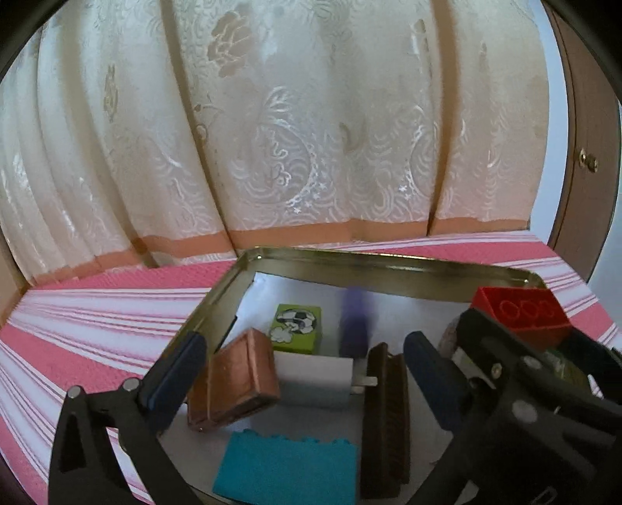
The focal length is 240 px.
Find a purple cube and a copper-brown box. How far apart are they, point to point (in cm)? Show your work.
Purple cube: pixel (356, 322), depth: about 19.2 cm
Copper-brown box: pixel (237, 384), depth: about 10.5 cm
Offset across the image: about 7.8 cm
Depth offset = 19.2 - 10.5 = 8.7 cm
Distance = sqrt(offset across the image^2 + depth offset^2) = sqrt(7.8^2 + 8.7^2) = 11.7 cm
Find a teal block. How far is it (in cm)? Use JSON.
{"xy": [287, 466], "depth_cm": 8.0}
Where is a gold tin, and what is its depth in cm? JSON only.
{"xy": [350, 264], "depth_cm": 20.6}
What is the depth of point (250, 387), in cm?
9.9
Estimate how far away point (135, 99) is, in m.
0.160
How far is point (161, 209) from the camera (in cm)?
25.8
